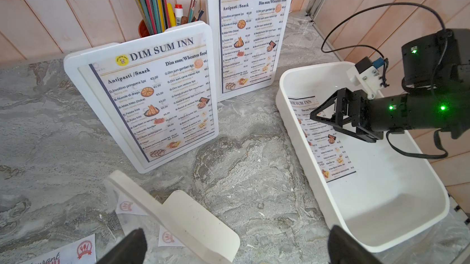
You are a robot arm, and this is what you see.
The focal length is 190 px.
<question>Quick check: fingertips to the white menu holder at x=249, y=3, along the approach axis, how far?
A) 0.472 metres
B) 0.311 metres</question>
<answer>B</answer>
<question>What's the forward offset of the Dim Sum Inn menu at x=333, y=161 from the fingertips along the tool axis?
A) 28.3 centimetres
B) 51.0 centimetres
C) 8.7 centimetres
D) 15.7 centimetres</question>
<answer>A</answer>
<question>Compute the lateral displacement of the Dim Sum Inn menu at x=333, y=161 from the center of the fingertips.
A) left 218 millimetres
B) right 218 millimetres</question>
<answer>B</answer>
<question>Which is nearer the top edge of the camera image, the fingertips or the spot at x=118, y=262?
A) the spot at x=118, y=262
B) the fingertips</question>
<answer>B</answer>
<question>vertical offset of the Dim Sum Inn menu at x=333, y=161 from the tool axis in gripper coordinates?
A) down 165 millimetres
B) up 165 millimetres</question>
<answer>A</answer>
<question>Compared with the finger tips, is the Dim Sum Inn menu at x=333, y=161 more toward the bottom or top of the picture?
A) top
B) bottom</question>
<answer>A</answer>
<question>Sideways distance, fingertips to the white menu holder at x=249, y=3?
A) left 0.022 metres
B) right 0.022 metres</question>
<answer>B</answer>
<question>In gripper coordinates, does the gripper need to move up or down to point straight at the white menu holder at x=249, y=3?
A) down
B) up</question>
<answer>B</answer>
